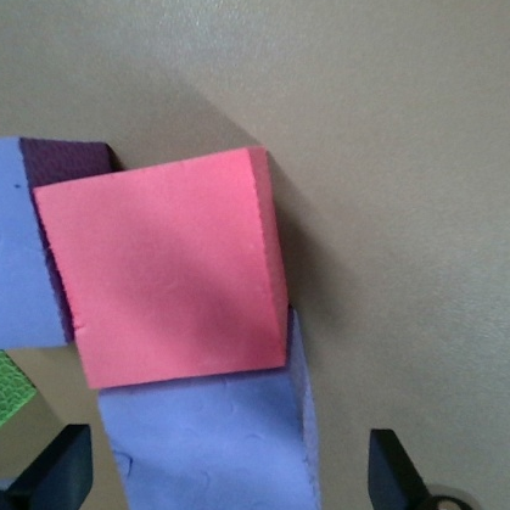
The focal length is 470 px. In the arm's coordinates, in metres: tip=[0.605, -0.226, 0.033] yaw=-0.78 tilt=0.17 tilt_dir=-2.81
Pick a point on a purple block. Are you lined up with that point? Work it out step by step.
Purple block: pixel (216, 470)
Where the gripper would land: (231, 452)
Offset right in the image ≈ -0.002 m
Offset up in the image ≈ 0.006 m, after correcting for the viewing angle (in raw pixels, the point is below the landing spot)
Image right, in the arm's axes = (cos(yaw), sin(yaw)) = (cos(-0.78), sin(-0.78)) = (0.711, -0.703)
Image up, in the arm's axes = (-sin(yaw), cos(yaw)) = (0.703, 0.711)
Move = offset right × image right + offset up × image up = -0.002 × (0.711, -0.703) + 0.006 × (0.703, 0.711) = (0.003, 0.006) m
New position = tip + move = (0.605, -0.226) + (0.003, 0.006) = (0.608, -0.220) m
Distance to move = √(0.003² + 0.006²) = 0.007 m
Lined up (within 0.02 m)? 0.007 < 0.02, so yes
